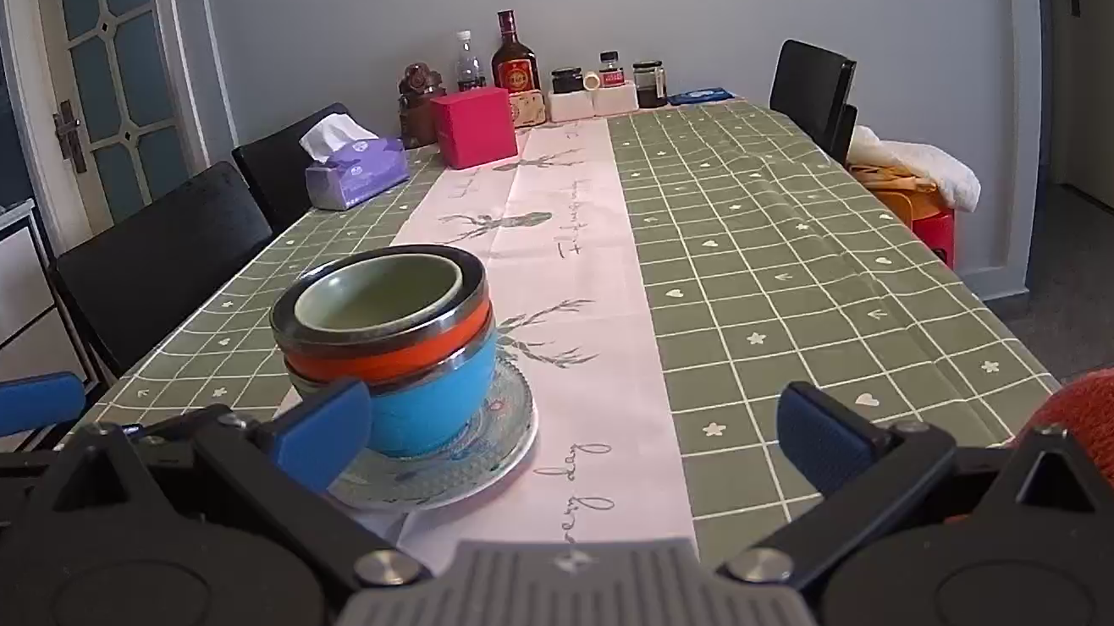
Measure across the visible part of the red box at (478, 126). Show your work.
True size ≈ 14.0 cm
Opposite edges: (436, 135), (511, 120)
Size in pixels = √((511 - 436)² + (135 - 120)²) = 76 px
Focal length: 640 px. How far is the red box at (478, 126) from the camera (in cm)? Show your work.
Distance from the camera = focal length × true size / size in pixels = 640 × 14.0 / 76 = 117.9 cm
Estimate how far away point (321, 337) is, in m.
0.305
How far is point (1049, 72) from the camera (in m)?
2.294
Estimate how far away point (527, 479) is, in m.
0.354
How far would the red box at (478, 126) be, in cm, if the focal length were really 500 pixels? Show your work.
Distance from the camera = focal length × true size / size in pixels = 500 × 14.0 / 76 = 92.1 cm
